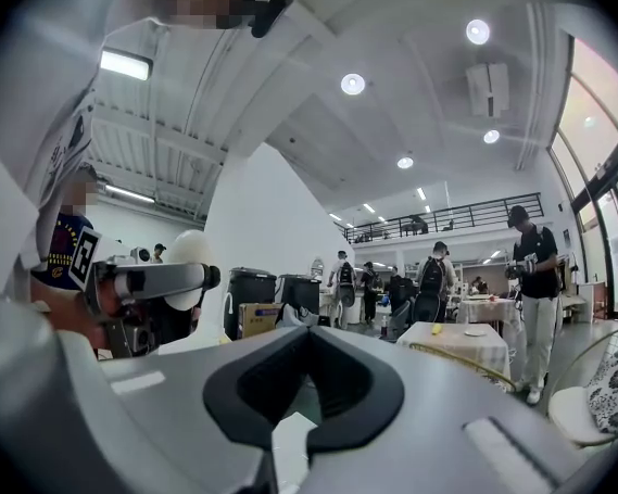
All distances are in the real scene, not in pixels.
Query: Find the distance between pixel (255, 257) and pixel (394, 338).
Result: 2.08m
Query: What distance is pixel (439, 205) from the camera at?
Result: 6.56m
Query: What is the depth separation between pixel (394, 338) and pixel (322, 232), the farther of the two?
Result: 2.43m
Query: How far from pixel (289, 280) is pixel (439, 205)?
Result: 8.16m
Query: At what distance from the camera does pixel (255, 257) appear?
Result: 2.40m
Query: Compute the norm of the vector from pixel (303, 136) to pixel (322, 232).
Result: 3.60m
